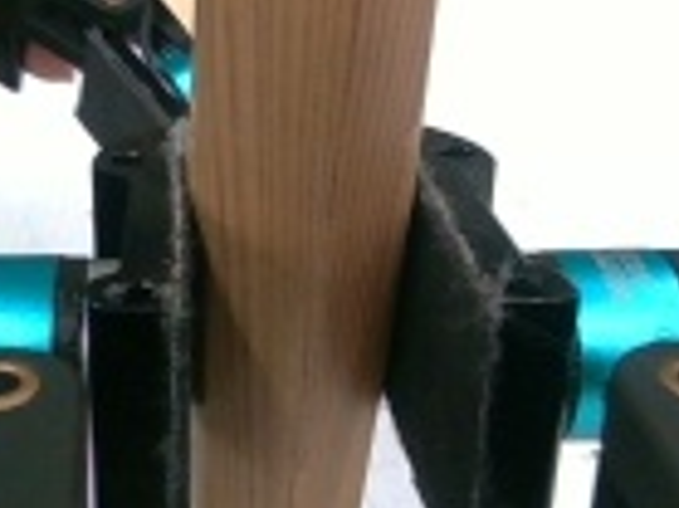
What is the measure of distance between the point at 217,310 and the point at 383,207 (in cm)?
1.7

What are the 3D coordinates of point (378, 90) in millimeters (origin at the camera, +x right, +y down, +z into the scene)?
(3, -12, 81)

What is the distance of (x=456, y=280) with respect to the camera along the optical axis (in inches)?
3.25

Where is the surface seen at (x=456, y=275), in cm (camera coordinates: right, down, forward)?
(0.8, 0.2, 8.3)

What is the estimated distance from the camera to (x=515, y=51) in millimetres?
487

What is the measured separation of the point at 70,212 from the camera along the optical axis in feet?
1.39

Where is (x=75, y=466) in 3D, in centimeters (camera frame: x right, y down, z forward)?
(-1.5, 1.2, 5.9)

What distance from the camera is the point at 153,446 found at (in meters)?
0.08

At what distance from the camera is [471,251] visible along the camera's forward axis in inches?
3.24

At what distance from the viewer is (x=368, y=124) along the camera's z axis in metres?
0.08

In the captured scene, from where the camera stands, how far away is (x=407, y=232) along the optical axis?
0.09 m

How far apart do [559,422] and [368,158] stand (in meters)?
0.02

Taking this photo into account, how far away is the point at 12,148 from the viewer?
1.516ft

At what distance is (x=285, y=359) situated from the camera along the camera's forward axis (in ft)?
0.30

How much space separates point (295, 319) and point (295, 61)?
0.02 meters
